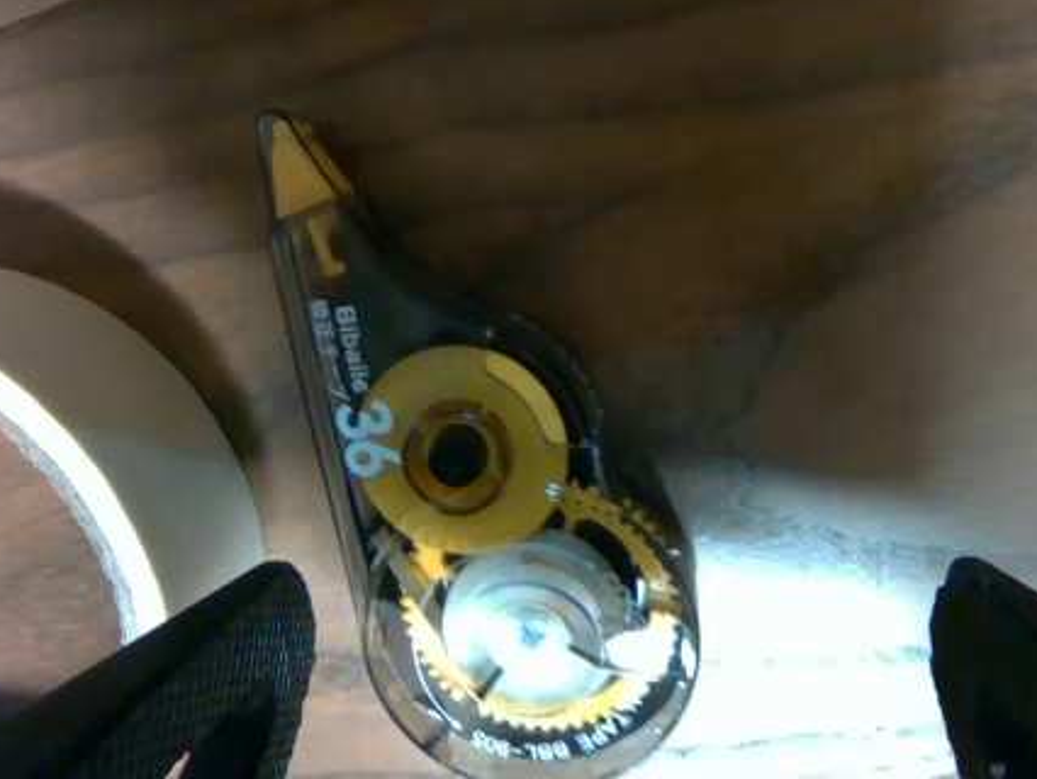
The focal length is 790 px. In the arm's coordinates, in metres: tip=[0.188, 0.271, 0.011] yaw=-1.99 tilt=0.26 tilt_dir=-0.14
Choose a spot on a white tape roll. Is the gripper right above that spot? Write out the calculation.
White tape roll: at (42, 439)
Spot straight below the gripper: (622, 575)
Gap right in the image ≈ -0.069 m
Gap up in the image ≈ 0.022 m
Image right, in the arm's axes = (cos(yaw), sin(yaw)) = (cos(-1.99), sin(-1.99)) = (-0.407, -0.913)
Image up, in the arm's axes = (-sin(yaw), cos(yaw)) = (0.913, -0.407)
Move = gap right × image right + gap up × image up = -0.069 × (-0.407, -0.913) + 0.022 × (0.913, -0.407) = (0.048, 0.054) m
Target = tip + move = (0.188, 0.271) + (0.048, 0.054) = (0.236, 0.325) m
Distance to move = √(0.048² + 0.054²) = 0.072 m
Lined up (within 0.02 m)? 0.072 ≥ 0.02, so no
